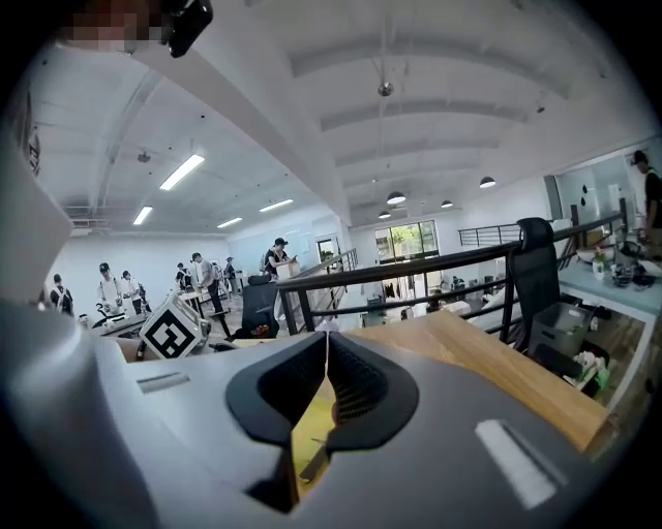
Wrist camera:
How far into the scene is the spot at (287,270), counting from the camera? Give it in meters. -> Roughly 2.70 m
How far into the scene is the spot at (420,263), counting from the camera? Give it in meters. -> Roughly 0.81 m
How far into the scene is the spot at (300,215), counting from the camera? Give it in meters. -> Roughly 5.94 m
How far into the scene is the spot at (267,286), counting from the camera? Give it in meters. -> Roughly 1.92 m
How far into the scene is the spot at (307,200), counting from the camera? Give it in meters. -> Roughly 5.89 m
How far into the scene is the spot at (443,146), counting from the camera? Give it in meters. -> Roughly 3.55 m
